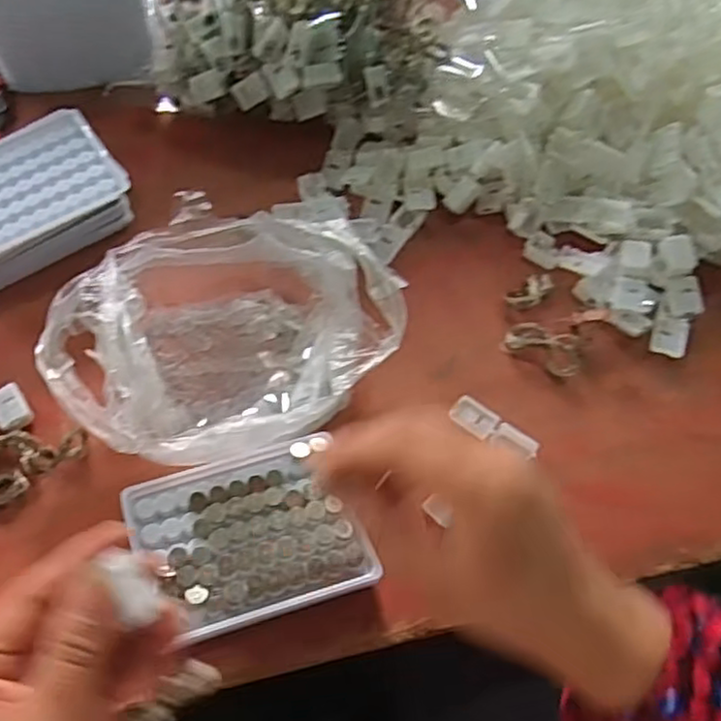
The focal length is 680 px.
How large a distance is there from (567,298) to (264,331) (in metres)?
0.214

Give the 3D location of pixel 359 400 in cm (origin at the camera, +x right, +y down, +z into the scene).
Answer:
(-0.3, 2.8, 44.7)

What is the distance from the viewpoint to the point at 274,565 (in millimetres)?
370

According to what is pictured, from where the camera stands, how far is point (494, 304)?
1.639 ft

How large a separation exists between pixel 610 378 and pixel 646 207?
13.8 cm

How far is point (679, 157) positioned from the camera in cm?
53.2

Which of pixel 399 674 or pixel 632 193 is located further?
pixel 632 193

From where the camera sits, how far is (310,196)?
0.529m

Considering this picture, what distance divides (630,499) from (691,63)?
0.312 metres

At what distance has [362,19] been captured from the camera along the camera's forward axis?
20.11 inches

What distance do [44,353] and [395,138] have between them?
1.067ft

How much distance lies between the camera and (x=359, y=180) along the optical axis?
528 millimetres

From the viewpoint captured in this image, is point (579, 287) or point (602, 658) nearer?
point (602, 658)

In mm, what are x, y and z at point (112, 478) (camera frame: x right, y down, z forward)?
(-155, 74, 403)

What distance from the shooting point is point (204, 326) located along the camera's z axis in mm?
463

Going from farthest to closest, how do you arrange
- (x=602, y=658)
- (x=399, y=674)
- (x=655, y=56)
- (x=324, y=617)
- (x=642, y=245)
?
(x=655, y=56) → (x=642, y=245) → (x=399, y=674) → (x=324, y=617) → (x=602, y=658)

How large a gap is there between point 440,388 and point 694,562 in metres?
0.178

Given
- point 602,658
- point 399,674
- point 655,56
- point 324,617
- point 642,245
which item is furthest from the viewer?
point 655,56

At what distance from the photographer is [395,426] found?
0.293 m

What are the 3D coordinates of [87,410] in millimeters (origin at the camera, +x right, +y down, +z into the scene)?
(-160, 30, 379)

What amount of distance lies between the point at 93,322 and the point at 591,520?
0.324 m

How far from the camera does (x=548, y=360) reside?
47.3 cm

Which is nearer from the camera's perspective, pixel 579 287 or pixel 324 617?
pixel 324 617
